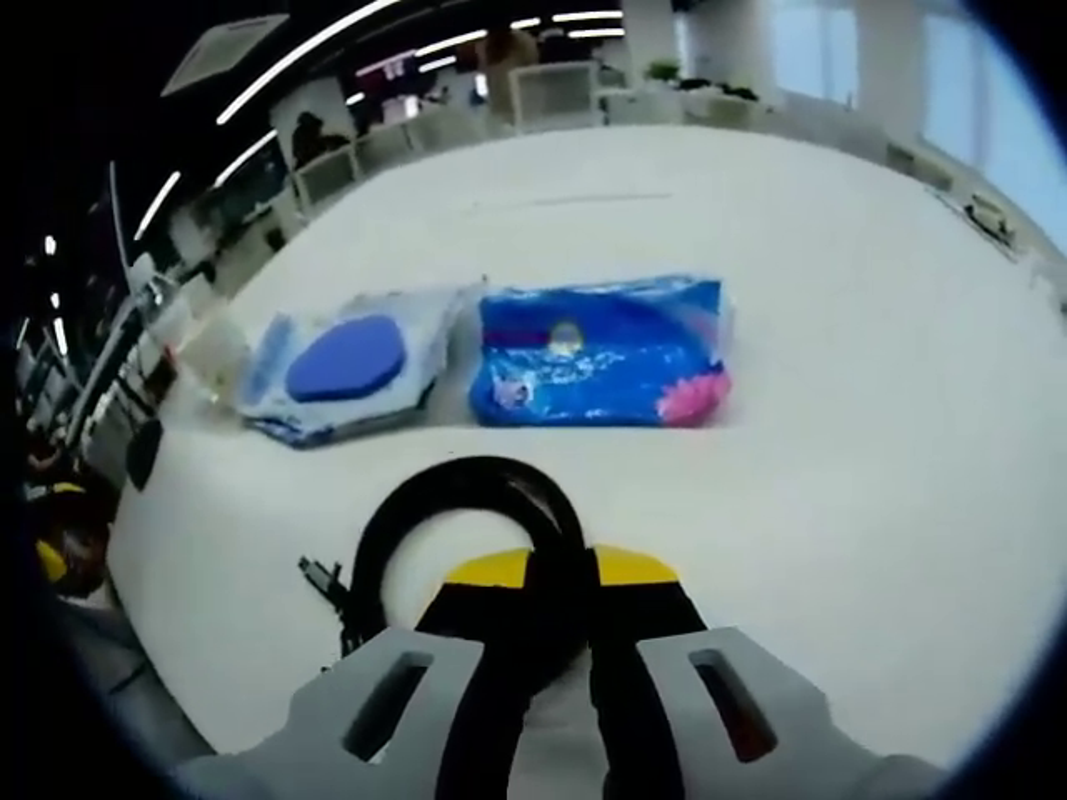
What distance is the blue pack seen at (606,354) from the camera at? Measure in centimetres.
~18.1 cm

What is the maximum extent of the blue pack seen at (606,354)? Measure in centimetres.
~12.4 cm

